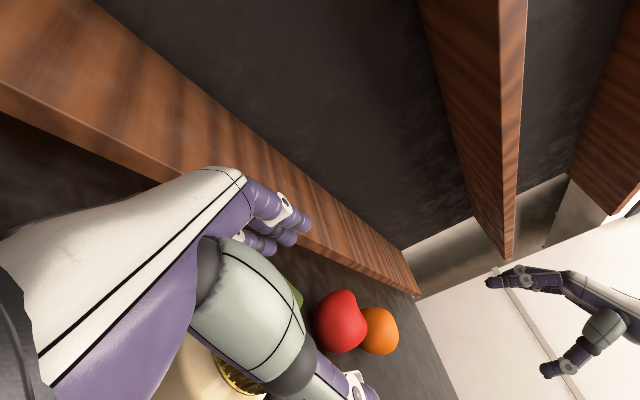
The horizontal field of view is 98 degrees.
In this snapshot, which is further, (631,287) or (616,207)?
(631,287)

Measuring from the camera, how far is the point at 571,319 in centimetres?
100.7

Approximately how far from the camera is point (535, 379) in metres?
0.996

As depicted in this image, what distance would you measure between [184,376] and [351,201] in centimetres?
61.1

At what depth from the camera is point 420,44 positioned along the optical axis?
1.421ft

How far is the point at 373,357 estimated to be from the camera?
1.993ft

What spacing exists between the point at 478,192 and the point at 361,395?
2.398 feet

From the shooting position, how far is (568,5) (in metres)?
0.448

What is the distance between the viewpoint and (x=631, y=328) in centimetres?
31.8

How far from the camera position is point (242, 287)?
78 millimetres

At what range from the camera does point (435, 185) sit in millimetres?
792

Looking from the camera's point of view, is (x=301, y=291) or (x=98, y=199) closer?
(x=98, y=199)

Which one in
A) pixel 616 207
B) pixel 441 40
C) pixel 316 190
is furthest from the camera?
pixel 616 207

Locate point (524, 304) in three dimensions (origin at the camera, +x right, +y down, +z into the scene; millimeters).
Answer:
(793, 405, 1090)

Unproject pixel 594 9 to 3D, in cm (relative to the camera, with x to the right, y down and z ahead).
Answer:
(45.6, -31.6, 46.7)

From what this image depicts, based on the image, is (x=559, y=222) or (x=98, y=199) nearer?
(x=98, y=199)

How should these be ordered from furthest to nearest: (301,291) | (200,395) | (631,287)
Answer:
(631,287), (301,291), (200,395)

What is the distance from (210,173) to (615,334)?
1.508 feet

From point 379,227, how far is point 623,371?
0.905 m

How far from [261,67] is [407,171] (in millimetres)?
442

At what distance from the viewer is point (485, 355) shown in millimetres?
1092

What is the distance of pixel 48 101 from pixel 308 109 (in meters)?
0.336

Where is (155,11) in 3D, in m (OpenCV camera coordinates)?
(-0.184, -0.211, 0.315)
